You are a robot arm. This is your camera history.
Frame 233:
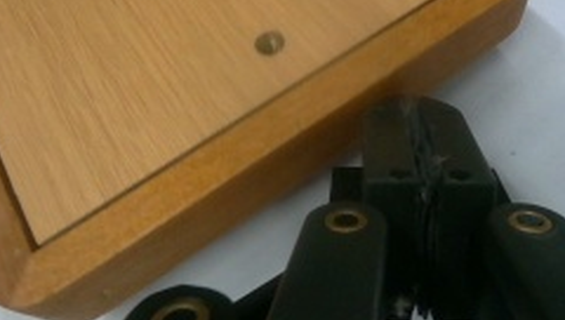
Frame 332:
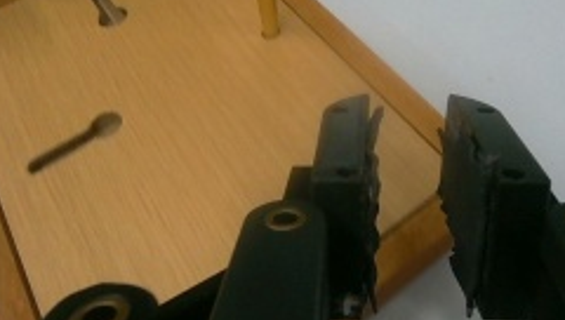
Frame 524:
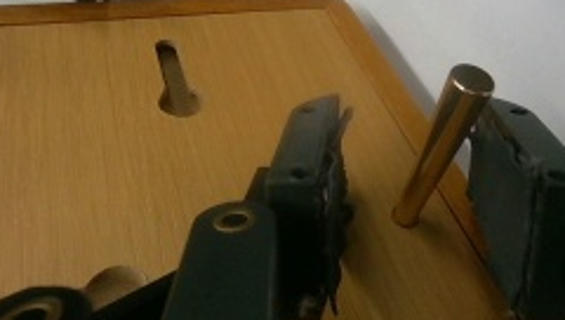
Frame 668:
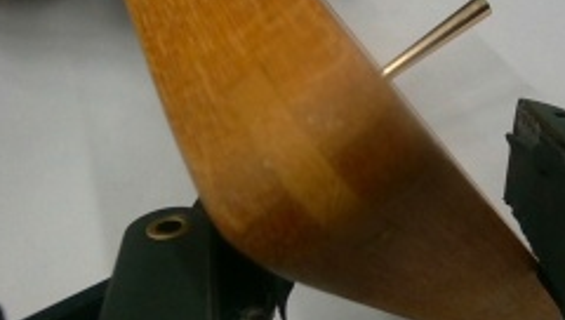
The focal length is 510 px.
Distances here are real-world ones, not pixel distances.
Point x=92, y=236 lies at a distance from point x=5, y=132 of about 7.5 centimetres.
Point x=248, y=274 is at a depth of 7.5 centimetres.
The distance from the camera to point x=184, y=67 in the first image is 10.7 centimetres.
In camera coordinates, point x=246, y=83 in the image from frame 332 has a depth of 15.8 centimetres.
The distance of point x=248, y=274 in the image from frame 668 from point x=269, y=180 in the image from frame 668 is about 2.9 centimetres.
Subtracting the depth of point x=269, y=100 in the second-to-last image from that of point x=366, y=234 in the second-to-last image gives -2.5 centimetres.
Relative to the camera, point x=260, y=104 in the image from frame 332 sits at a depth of 15.2 centimetres.
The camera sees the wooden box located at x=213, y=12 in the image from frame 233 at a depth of 11.2 centimetres.
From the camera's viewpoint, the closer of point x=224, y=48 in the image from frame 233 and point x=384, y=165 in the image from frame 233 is point x=384, y=165 in the image from frame 233.
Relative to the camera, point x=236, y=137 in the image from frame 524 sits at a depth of 11.2 centimetres.
